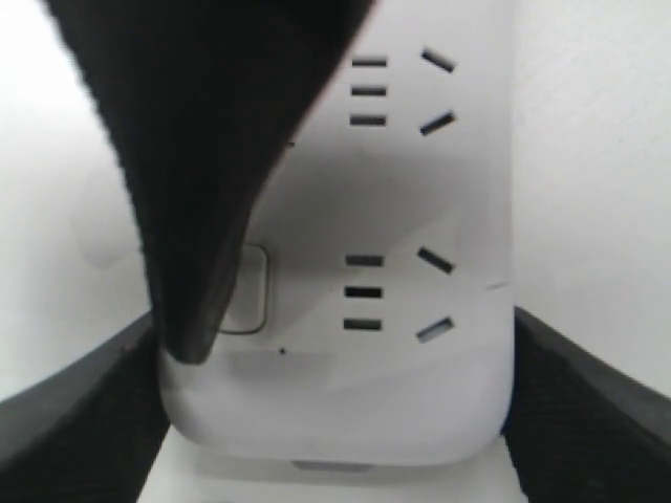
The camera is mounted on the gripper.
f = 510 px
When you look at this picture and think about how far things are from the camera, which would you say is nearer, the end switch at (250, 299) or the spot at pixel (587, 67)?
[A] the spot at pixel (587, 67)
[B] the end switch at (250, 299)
[B]
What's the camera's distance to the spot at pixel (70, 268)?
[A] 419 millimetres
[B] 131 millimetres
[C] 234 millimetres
[B]
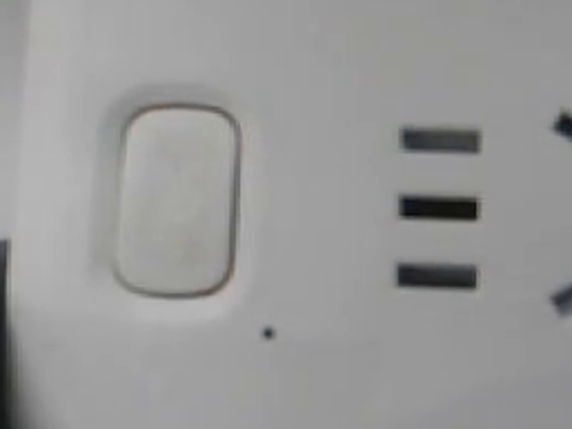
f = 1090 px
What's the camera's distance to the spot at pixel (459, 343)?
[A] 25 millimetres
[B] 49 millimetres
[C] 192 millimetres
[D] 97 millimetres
[D]
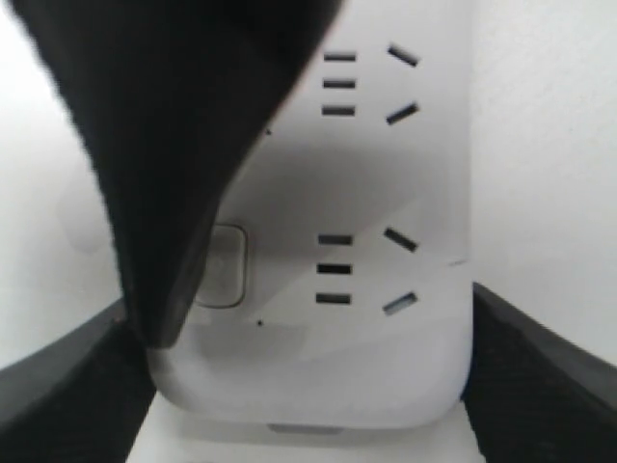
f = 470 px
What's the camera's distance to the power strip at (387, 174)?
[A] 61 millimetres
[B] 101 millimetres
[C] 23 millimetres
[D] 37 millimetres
[B]
